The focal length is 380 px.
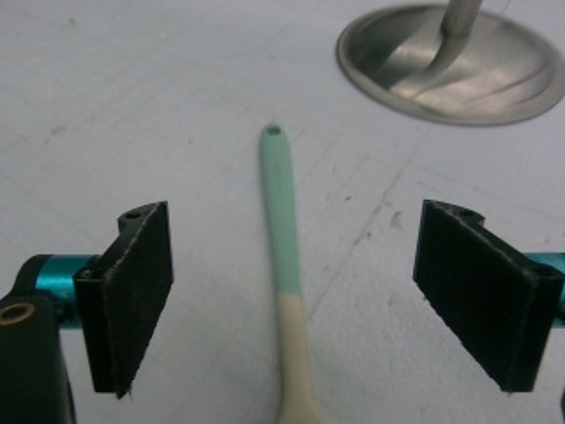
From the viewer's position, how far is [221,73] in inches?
10.05

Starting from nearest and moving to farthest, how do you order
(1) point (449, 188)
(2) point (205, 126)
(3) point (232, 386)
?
(3) point (232, 386)
(1) point (449, 188)
(2) point (205, 126)

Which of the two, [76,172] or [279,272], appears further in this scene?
[76,172]

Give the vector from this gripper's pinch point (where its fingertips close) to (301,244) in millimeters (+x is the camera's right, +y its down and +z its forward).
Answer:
(8, 6, 59)

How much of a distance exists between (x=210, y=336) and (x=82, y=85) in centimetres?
19.9

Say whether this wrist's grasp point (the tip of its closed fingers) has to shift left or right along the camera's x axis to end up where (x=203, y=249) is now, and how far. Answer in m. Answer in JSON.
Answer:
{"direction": "left", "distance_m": 0.036}

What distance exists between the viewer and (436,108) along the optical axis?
0.228m

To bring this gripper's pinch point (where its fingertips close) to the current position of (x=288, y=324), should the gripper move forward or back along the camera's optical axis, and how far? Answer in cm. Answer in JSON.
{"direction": "forward", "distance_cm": 3.6}

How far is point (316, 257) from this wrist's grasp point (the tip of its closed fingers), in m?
0.058

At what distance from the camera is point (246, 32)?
0.290m

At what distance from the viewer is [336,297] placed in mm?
157

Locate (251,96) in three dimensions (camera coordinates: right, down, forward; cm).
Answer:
(-2.0, -7.2, 24.0)

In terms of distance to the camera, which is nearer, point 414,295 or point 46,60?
point 414,295

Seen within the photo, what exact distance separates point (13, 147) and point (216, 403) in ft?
0.612

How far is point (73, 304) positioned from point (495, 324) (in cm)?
8.1

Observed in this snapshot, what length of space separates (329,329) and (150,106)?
0.171m

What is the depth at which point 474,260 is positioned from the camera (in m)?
0.085

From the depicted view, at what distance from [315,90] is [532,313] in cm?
19.8

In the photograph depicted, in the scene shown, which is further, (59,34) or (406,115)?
(59,34)

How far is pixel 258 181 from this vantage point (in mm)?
195

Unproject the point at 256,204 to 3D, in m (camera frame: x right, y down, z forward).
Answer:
(-0.013, -0.004, 0.186)

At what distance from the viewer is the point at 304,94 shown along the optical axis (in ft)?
0.788

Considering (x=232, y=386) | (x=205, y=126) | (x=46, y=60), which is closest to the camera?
(x=232, y=386)

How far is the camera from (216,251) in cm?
16.9

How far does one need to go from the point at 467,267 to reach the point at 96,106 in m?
0.229

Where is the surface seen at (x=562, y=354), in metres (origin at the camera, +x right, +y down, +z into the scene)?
(0.099, 0.051, 0.143)

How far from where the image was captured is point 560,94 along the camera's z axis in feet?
0.768
